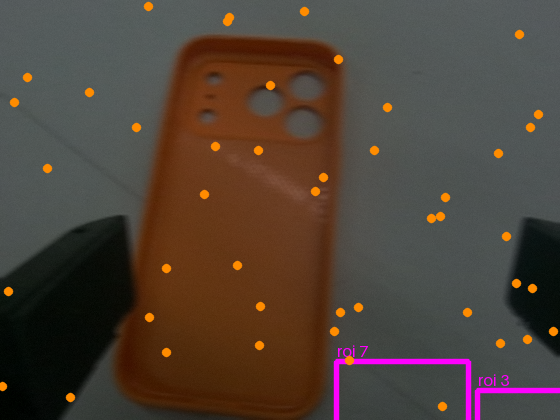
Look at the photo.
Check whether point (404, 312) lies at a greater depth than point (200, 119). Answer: nope
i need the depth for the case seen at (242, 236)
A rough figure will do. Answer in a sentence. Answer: Along the camera's viewing axis, the case seen at (242, 236) is 16 centimetres out.
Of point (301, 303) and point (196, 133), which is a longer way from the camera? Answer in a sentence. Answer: Of the pair point (301, 303) and point (196, 133), the one farther out is point (196, 133).
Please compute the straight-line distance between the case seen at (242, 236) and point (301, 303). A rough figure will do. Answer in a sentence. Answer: Measured point to point, the case seen at (242, 236) and point (301, 303) are 4 centimetres apart.
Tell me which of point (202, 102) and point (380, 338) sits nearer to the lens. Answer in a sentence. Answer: Between point (202, 102) and point (380, 338), the one more in the foreground is point (380, 338).
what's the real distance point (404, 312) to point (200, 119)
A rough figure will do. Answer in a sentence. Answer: The direct distance between point (404, 312) and point (200, 119) works out to 12 centimetres.
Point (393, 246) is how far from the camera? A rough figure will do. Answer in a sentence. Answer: Point (393, 246) lies at roughly 15 centimetres from the camera.
